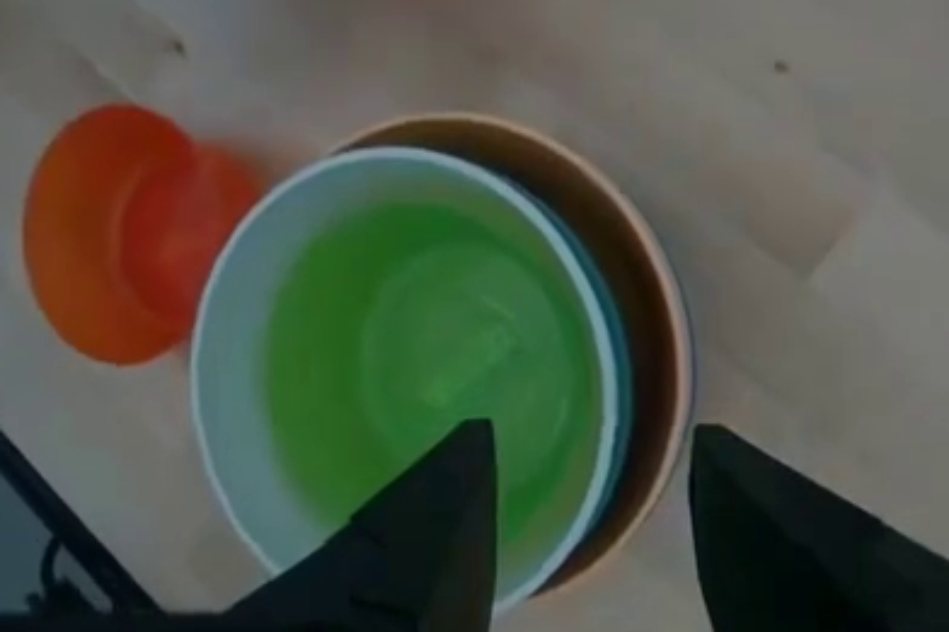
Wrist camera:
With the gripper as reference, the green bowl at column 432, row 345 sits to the left.
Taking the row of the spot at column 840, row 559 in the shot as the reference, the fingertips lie above it.
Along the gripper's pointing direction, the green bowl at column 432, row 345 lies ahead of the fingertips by 198 mm.
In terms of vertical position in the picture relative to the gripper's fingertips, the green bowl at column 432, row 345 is further up.
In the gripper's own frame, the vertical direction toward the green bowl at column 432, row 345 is down.
